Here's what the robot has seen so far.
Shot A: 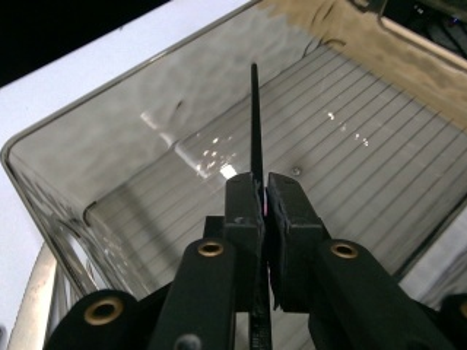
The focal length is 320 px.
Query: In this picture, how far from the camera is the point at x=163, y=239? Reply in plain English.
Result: The camera is 197 millimeters from the point at x=163, y=239.
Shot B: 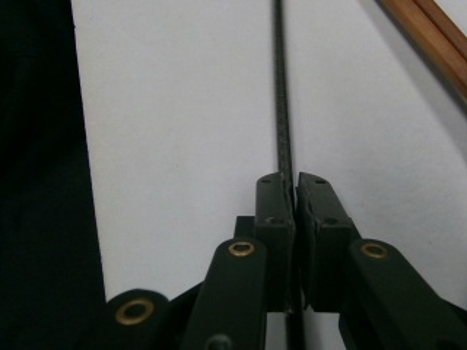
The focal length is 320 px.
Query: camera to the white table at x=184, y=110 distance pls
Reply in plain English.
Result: 125 millimeters.
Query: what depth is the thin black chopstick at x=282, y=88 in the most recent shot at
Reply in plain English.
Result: Approximately 123 millimeters.
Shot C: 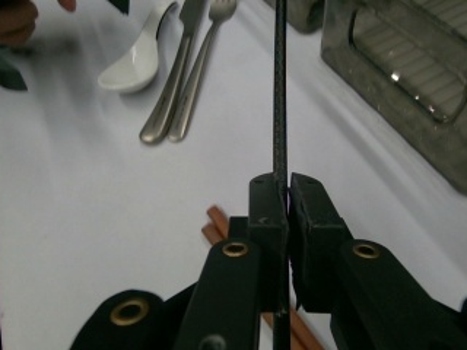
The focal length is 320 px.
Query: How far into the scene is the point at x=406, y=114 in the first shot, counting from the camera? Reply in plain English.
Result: The camera is 235 millimeters from the point at x=406, y=114 in the first shot.
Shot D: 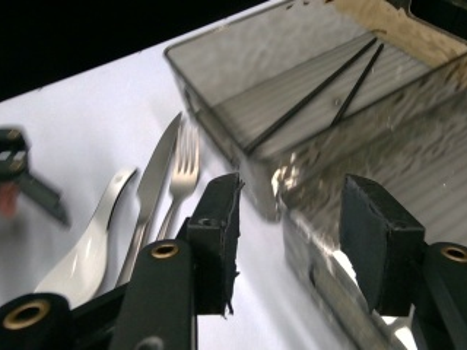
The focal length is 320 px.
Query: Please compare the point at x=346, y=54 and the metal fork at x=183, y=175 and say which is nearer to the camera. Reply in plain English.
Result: The metal fork at x=183, y=175, by the look of it.
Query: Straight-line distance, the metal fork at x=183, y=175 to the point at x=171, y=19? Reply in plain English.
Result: Roughly 286 millimeters in a straight line.
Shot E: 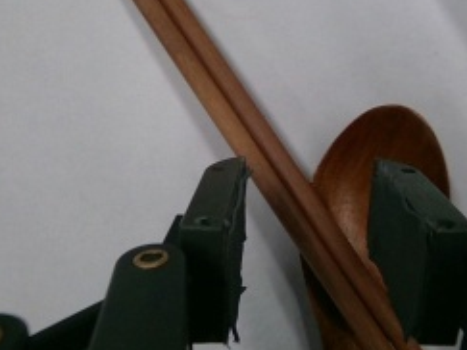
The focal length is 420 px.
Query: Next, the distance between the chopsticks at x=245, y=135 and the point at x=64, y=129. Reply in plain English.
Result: Somewhere around 60 millimeters.
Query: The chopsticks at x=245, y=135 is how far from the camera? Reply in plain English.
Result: Roughly 125 millimeters.
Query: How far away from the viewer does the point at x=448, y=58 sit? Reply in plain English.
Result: 136 millimeters, roughly.
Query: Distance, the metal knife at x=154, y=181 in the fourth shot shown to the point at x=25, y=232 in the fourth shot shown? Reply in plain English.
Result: That's roughly 111 millimeters.
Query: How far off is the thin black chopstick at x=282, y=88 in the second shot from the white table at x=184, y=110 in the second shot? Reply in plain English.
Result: Close to 39 millimeters.
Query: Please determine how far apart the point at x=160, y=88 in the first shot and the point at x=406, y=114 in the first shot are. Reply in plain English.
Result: Best guess: 177 millimeters.
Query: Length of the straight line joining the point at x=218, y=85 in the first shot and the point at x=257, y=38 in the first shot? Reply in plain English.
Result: ~42 millimeters
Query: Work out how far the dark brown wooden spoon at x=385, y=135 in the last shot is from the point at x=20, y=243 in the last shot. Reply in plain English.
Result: That's roughly 111 millimeters.
